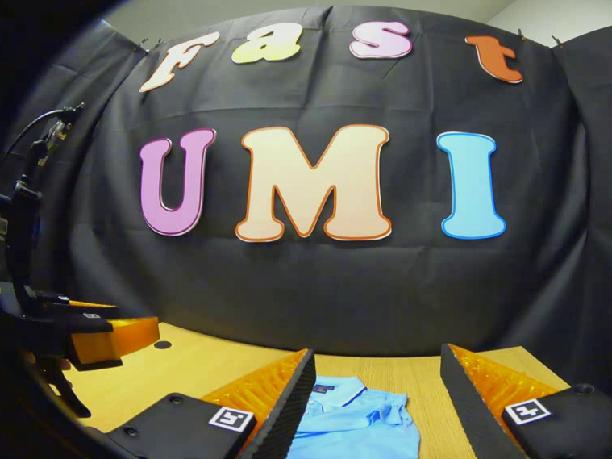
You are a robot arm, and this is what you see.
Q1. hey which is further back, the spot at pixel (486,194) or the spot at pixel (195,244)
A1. Farther: the spot at pixel (195,244)

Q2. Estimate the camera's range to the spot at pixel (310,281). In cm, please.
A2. Roughly 55.3 centimeters.

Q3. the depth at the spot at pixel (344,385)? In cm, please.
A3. 41.2 centimeters from the camera.

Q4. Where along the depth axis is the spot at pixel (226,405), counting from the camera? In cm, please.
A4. Approximately 7.5 centimeters.

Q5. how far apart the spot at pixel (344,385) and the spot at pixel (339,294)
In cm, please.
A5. 22.4 centimeters or so.

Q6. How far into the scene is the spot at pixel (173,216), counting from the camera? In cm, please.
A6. It's roughly 58.4 centimeters from the lens.

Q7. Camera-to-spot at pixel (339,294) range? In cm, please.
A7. Approximately 54.3 centimeters.

